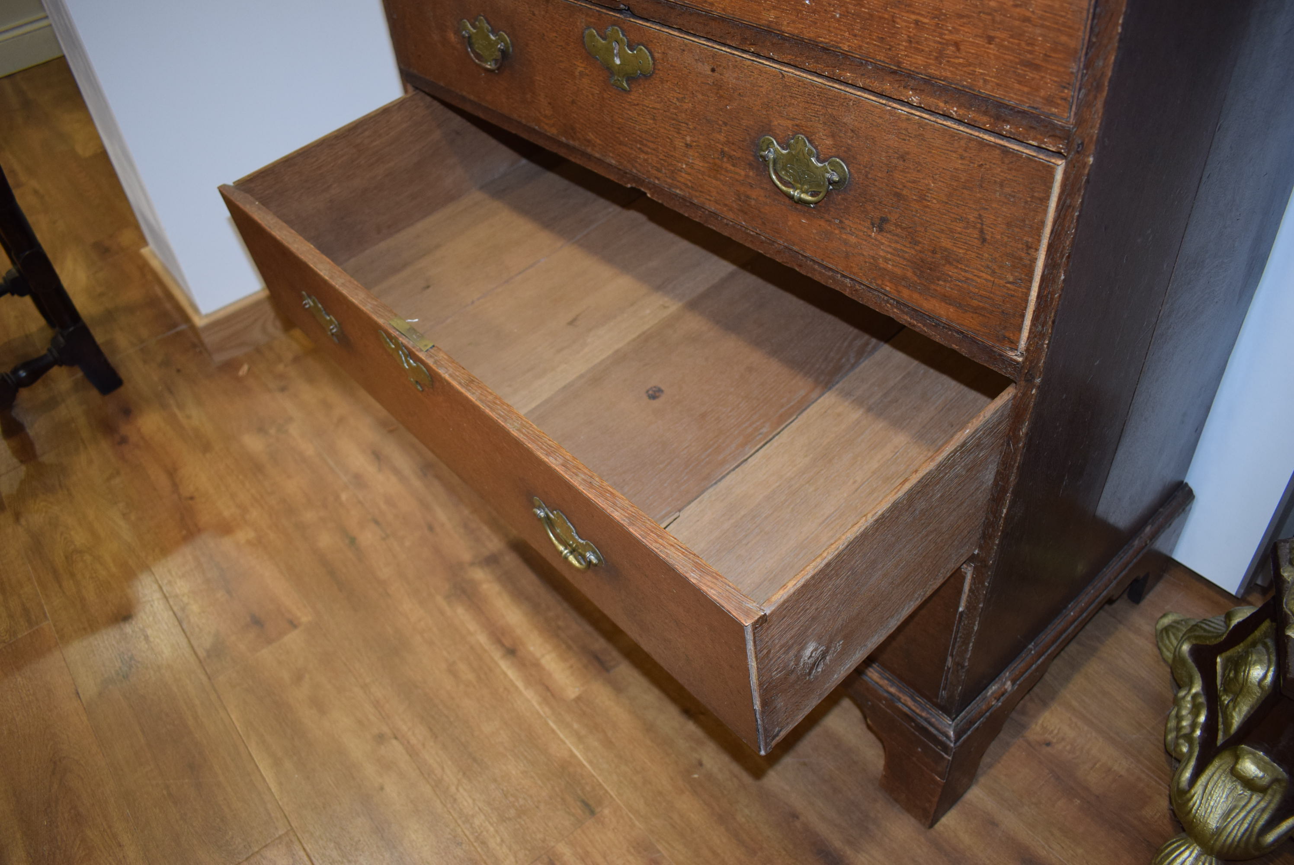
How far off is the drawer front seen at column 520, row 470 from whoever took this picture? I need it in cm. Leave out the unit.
141.9
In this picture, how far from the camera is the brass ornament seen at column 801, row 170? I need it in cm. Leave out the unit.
136.0
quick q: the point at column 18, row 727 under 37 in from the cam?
No
